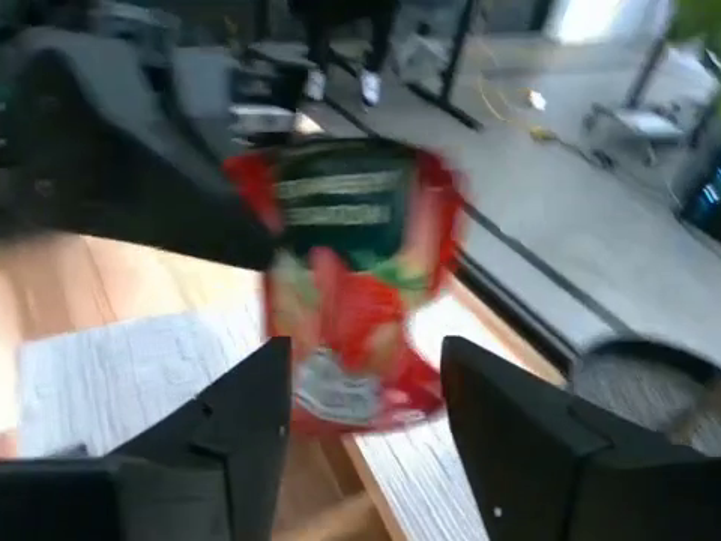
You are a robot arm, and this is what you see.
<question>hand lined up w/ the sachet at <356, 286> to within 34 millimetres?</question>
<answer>yes</answer>
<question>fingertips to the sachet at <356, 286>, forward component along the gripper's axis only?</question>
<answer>6 millimetres</answer>
